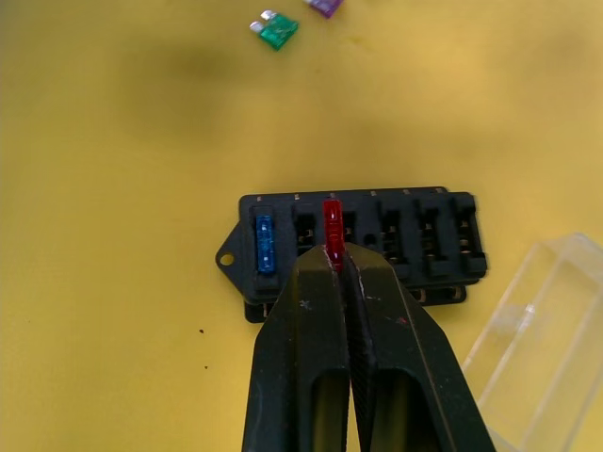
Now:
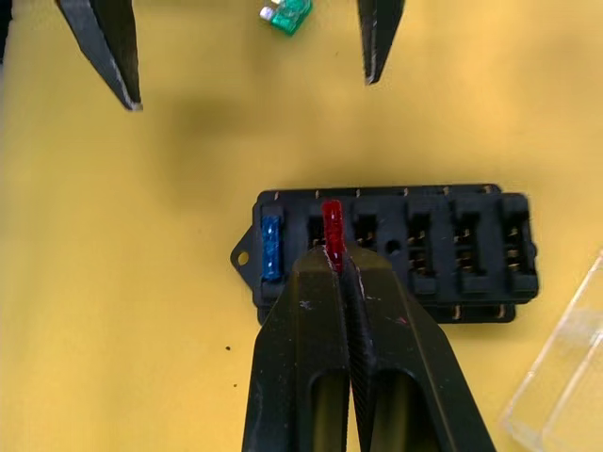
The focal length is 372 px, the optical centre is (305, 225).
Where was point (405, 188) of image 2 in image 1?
[372, 191]
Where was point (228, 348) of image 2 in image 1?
[202, 331]
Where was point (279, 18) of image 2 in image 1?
[267, 32]
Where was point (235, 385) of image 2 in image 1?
[206, 367]
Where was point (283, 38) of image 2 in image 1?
[270, 50]
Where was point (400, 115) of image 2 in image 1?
[367, 129]
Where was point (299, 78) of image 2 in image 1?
[280, 87]
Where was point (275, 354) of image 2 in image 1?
on the gripper
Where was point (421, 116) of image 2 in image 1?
[384, 132]
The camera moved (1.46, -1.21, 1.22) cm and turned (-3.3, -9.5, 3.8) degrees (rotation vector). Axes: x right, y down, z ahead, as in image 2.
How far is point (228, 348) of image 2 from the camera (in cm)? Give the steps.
In image 1: (202, 331)
Lens distortion: small
Without the rotation = (202, 331) rotated by (3.3, 9.5, -3.8) degrees = (273, 310)
Shift in x = 273 - 228 = 45 px
Pixels from centre = 273 - 305 = -32 px
Depth = (focal length · move right - pixels from centre · move ahead) / shift = (372 · 1.46 - (-32) · 1.22) / 45 = (543.12 - (-39.04)) / 45 = 582.16 / 45 = 12.9 cm
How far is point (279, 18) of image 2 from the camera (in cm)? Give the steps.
In image 1: (267, 32)
Lens distortion: small
Without the rotation = (267, 32) rotated by (3.3, 9.5, -3.8) degrees = (315, 6)
Shift in x = 315 - 279 = 36 px
Pixels from centre = 315 - 305 = 10 px
Depth = (focal length · move right - pixels from centre · move ahead) / shift = (372 · 1.46 - 10 · 1.22) / 36 = (543.12 - 12.2) / 36 = 530.92 / 36 = 14.7 cm
